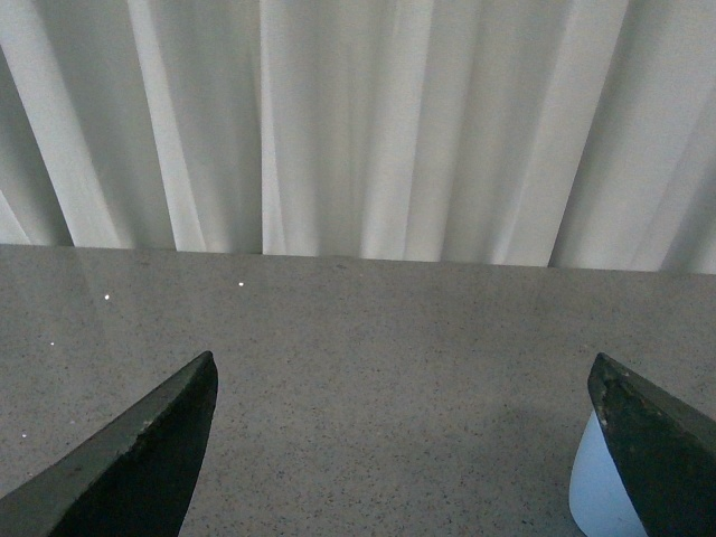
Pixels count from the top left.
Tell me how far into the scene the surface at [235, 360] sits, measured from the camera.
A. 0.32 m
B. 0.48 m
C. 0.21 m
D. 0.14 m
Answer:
B
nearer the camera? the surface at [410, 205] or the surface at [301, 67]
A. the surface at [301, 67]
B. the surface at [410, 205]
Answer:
A
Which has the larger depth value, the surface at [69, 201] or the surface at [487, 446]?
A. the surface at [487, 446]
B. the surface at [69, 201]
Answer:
B
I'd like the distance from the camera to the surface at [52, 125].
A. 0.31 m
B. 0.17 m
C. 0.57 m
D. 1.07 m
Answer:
C
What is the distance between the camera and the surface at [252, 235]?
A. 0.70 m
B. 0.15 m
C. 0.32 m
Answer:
A
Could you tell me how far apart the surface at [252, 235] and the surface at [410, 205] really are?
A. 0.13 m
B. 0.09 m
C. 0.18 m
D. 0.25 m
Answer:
D
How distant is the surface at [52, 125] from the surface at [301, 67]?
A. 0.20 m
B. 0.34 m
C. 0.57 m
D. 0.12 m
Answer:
B
